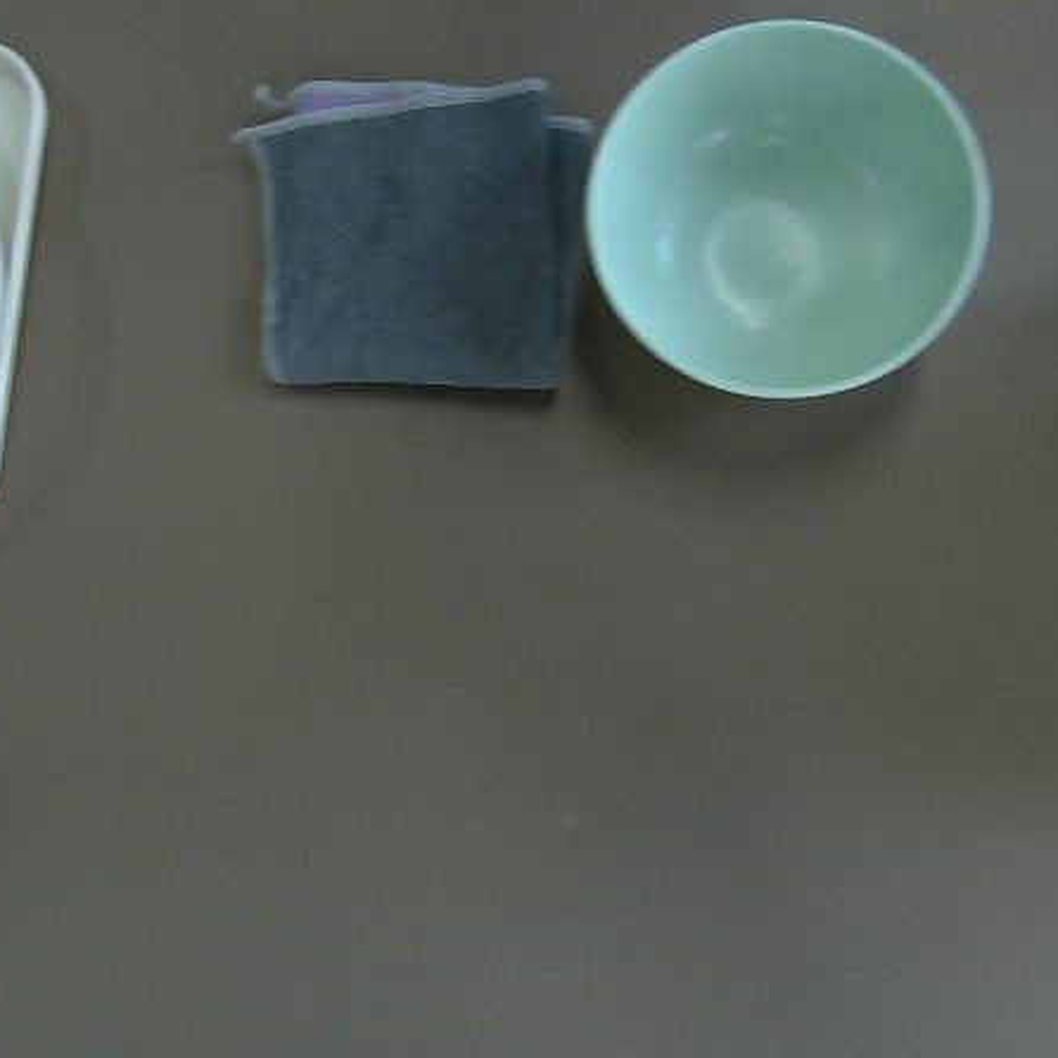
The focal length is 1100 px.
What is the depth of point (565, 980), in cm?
41.9
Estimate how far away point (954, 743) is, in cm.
40.6
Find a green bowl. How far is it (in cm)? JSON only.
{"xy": [788, 207], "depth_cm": 42.5}
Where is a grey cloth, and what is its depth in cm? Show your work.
Position in the image: (413, 236)
Edge pixels: (415, 81), (415, 385)
Apparent size = 385 - 81 = 304 px
Real size ≈ 12.7 cm
Depth = focal length × real size / apparent size = 1100 × 12.7 / 304 = 46.0 cm
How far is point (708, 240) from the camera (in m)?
0.426
